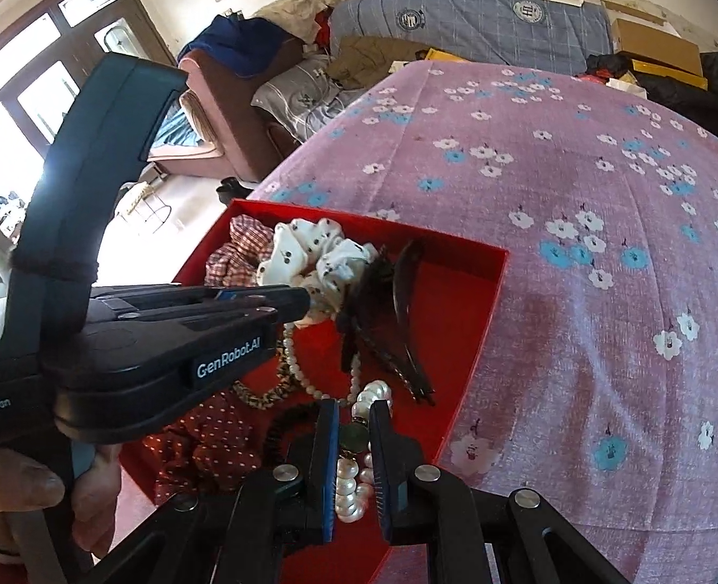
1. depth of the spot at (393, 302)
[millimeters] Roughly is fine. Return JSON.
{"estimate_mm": 185}
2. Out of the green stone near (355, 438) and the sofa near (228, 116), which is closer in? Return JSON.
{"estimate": "green stone"}
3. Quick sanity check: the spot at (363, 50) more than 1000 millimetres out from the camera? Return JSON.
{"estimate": true}
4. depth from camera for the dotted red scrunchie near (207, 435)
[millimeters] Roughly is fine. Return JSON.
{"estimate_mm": 165}
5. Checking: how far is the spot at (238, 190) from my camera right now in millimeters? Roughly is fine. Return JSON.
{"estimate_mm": 1717}
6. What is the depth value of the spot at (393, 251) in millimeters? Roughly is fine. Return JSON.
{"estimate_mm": 232}
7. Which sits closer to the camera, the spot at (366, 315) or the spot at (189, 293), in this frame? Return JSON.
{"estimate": "spot at (189, 293)"}
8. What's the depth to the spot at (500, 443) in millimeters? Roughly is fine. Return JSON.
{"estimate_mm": 154}
